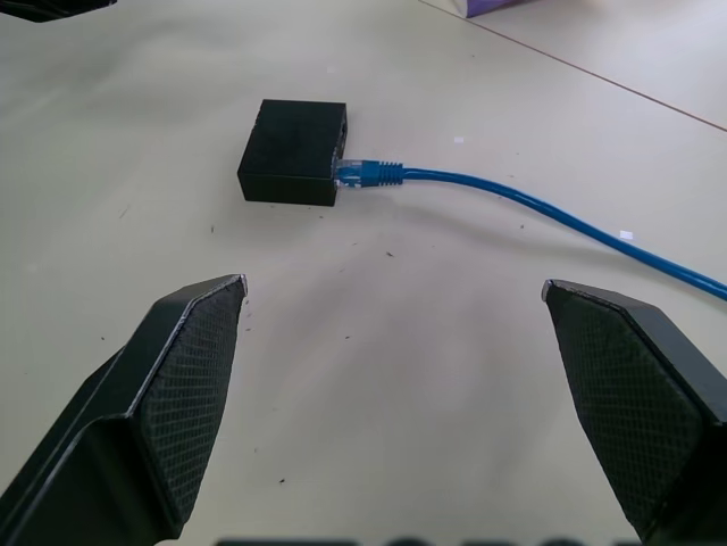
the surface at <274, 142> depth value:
21 cm
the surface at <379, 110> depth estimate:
24 cm
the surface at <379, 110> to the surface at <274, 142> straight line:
7 cm
